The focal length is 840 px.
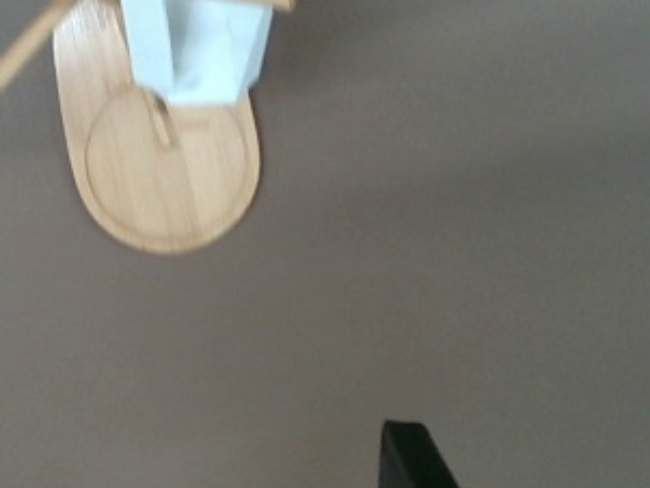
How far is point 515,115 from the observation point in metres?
0.637

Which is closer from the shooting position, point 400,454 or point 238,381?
point 400,454

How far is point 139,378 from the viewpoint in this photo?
0.642 m

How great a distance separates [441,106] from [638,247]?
0.602 ft

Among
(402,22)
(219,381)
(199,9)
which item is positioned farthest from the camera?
(219,381)

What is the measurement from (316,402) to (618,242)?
0.256 m

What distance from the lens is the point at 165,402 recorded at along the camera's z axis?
649 mm

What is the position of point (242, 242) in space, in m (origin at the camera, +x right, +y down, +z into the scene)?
(-0.062, -0.001, 0.629)

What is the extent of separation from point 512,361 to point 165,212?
0.288 m

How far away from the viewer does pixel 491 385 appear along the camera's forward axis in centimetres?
68.1

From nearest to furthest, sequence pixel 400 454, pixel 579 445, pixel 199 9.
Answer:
pixel 400 454 → pixel 199 9 → pixel 579 445

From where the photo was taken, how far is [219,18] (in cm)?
36.2

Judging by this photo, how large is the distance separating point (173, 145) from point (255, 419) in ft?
0.732

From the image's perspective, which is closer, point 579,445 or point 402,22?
point 402,22

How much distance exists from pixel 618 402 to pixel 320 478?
0.235 m

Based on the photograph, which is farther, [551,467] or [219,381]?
[551,467]

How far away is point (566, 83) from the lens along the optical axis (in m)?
0.638

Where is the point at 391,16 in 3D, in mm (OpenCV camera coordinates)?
(48, -165, 609)

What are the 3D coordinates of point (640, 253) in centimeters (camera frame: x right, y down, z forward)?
(23.2, 0.5, 67.4)

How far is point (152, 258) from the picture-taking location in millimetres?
622

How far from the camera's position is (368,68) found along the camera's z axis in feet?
2.015

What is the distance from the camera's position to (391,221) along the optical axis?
0.642 meters

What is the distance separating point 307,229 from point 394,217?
0.065 m
